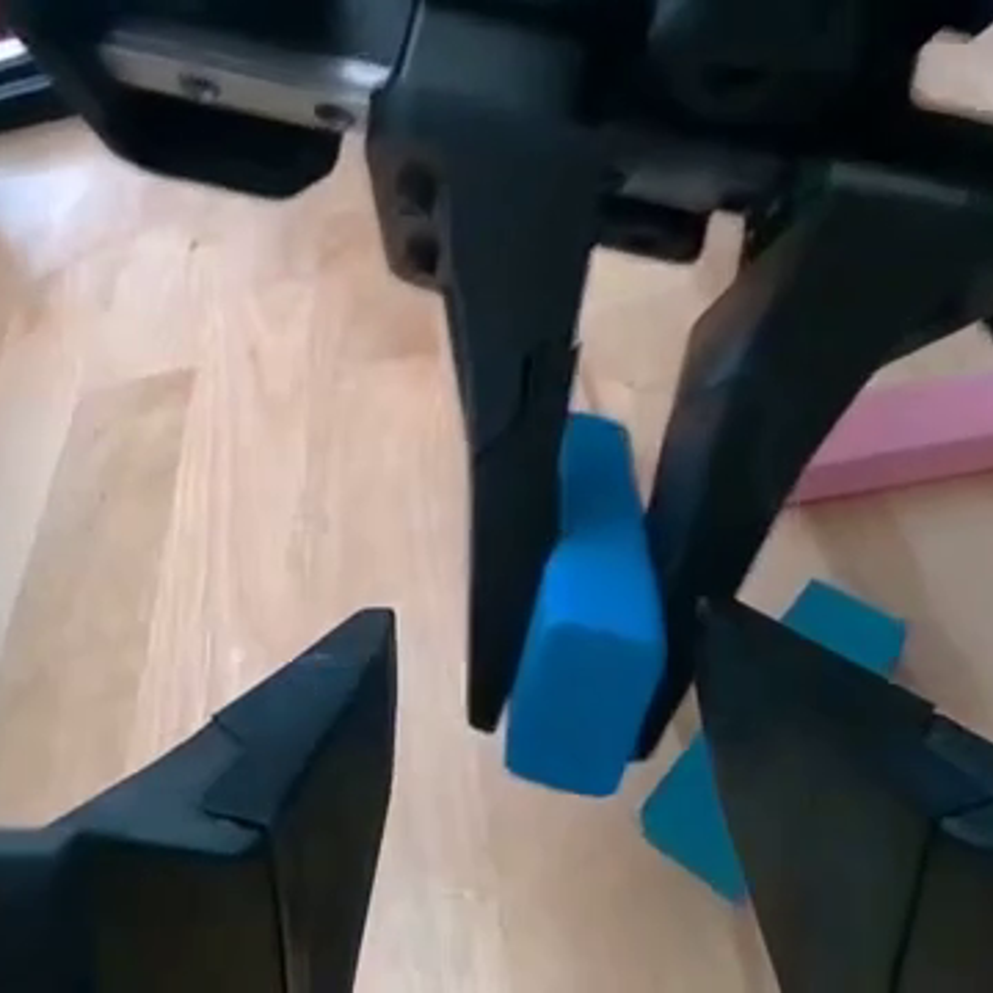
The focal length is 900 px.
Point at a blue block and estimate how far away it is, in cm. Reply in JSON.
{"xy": [591, 660], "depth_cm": 10.3}
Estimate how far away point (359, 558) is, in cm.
26.1
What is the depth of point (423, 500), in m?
0.271
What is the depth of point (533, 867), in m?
0.192
